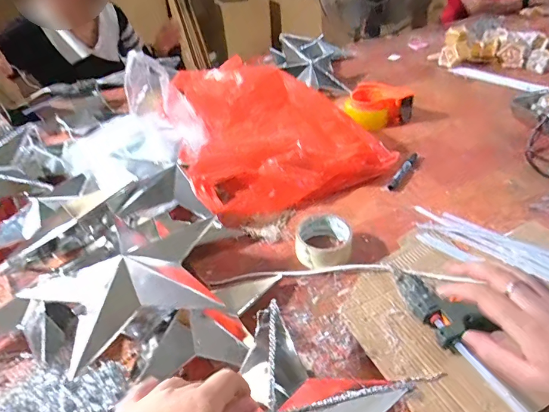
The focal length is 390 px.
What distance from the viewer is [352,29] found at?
5.198ft

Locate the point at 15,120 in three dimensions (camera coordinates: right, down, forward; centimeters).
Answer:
(-67.6, -22.2, 101.2)

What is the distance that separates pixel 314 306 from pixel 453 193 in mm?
357

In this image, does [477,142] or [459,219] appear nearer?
[459,219]

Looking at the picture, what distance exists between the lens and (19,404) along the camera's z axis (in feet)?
1.267

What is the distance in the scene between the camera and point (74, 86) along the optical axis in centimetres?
107.9

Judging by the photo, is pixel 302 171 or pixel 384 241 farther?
pixel 302 171

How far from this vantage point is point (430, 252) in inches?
23.00

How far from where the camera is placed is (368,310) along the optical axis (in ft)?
1.686

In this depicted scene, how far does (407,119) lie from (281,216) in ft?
1.499

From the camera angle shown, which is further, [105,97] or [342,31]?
[342,31]

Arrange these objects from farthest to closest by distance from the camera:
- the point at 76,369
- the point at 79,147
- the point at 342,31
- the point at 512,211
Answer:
the point at 342,31
the point at 79,147
the point at 512,211
the point at 76,369

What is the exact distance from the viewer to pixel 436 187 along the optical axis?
73.3cm

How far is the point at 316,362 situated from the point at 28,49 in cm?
131.2

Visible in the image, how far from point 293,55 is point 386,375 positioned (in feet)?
2.947

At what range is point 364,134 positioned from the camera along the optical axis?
2.505 feet

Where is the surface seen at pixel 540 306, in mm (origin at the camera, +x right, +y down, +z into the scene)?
(223, 84, 324)

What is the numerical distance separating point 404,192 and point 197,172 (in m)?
0.386

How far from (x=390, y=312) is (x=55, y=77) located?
1296mm

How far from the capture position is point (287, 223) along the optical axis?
67.0 cm

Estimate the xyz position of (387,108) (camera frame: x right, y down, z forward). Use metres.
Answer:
(0.274, -0.235, 0.936)

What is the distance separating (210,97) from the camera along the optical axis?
77.8 cm

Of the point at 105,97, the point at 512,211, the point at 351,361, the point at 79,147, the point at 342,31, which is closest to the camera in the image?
the point at 351,361
